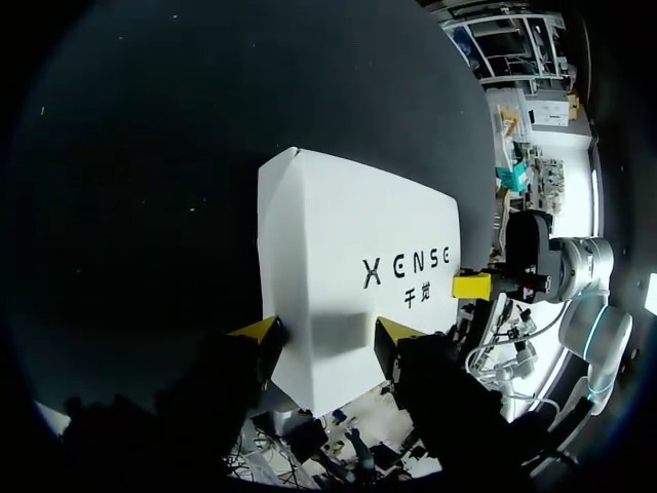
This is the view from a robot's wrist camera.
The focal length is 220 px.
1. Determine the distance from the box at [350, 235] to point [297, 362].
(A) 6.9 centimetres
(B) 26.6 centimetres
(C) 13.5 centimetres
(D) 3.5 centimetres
(A)
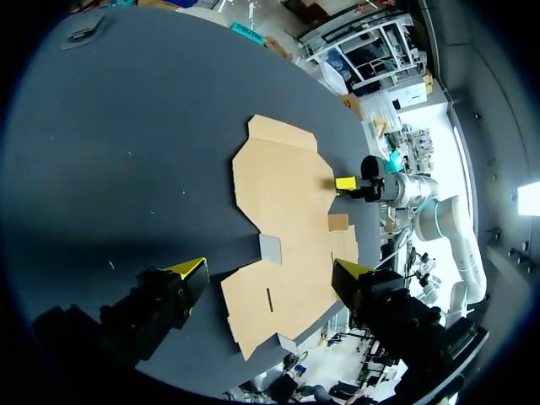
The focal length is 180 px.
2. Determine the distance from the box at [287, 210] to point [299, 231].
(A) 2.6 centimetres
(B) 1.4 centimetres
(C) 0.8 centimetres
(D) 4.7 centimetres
(D)
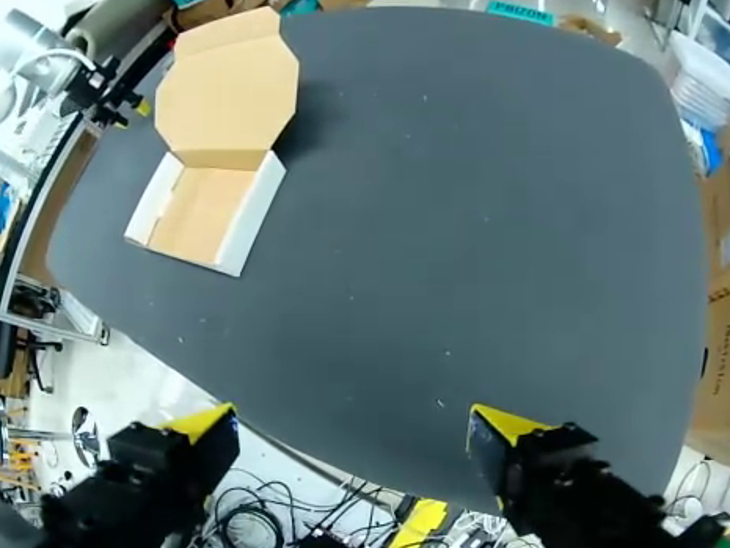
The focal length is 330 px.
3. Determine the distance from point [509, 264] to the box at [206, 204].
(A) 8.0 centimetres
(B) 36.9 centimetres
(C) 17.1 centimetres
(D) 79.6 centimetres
(B)
